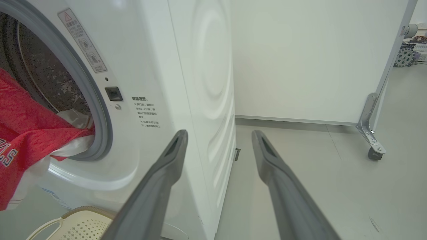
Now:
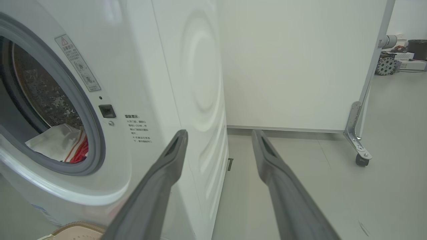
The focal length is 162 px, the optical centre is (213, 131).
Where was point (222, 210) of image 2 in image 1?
[228, 199]
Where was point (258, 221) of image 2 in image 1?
[264, 212]
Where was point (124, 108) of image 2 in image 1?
[131, 90]
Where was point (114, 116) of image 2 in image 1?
[121, 99]
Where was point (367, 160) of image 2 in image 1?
[381, 155]
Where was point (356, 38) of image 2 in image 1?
[377, 24]
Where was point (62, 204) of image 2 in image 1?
[70, 189]
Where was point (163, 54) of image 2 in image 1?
[173, 31]
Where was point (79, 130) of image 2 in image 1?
[87, 116]
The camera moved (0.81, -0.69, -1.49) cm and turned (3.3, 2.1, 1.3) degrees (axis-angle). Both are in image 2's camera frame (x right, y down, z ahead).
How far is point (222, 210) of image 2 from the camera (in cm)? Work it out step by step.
In image 1: (228, 199)
Lens distortion: small
With the camera's turn undone = (228, 199) rotated by (-3.3, -2.1, -1.3) degrees = (224, 210)
Disparity in x = 224 - 222 = 2 px, too small to triangulate
Depth by eye ≈ 59.9 cm
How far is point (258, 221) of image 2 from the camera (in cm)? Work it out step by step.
In image 1: (264, 212)
Lens distortion: small
With the camera's turn undone = (264, 212) rotated by (-3.3, -2.1, -1.3) degrees = (261, 222)
Disparity in x = 261 - 258 = 3 px, too small to triangulate
Depth by eye ≈ 54.7 cm
